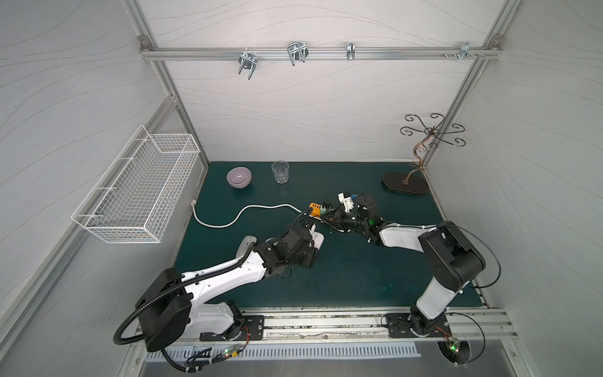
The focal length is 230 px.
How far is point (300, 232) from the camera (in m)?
0.627
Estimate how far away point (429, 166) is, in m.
1.249
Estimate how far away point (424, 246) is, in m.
0.512
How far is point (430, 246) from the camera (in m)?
0.498
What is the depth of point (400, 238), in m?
0.616
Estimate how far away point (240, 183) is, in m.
1.067
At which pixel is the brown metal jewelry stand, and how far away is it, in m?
(416, 181), 1.118 m
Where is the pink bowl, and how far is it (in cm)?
(239, 177), 113.0 cm
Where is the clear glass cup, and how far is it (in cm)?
(280, 168), 116.0 cm
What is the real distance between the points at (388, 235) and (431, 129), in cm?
50.6
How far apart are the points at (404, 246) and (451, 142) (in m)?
0.477
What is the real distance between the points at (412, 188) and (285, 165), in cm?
61.9
